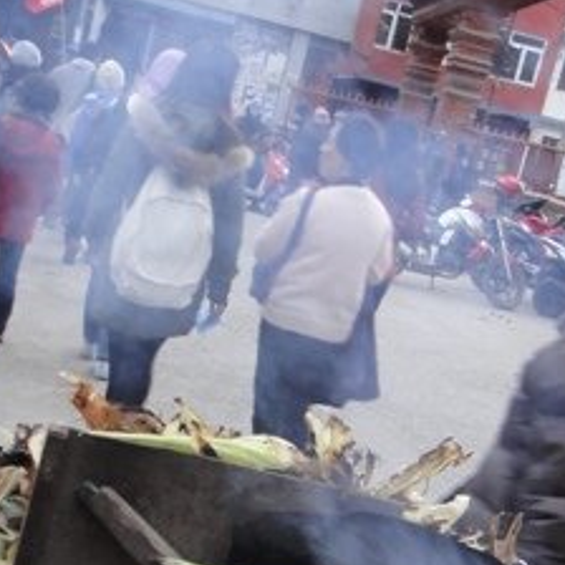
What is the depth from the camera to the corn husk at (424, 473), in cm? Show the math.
Opposite edges: (385, 498), (461, 443)
True size across the view: about 23.0 cm
Size in pixels = sqrt((461 - 385)^2 + (498 - 443)^2) = 94 px
Focal length: about 1080 px
Distance = focal length * true size / size in pixels = 1080 * 23.0 / 94 = 264.3 cm
